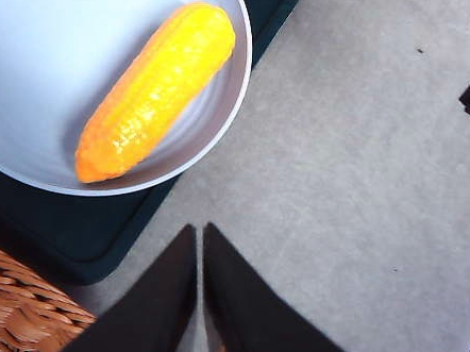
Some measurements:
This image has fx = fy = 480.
[request] Any idea how wide the corn is, in mm?
[reply] ~43mm
[request] How long is the corn physically, in mm?
[reply] ~138mm
[request] Checking: how far is the corn from my camera right now, in mm?
[reply] ~298mm
[request] Report the point-to-point distance between the corn seen at (x=190, y=46) and the dark rectangular tray seen at (x=72, y=237). [mm]
[reply] ~138mm
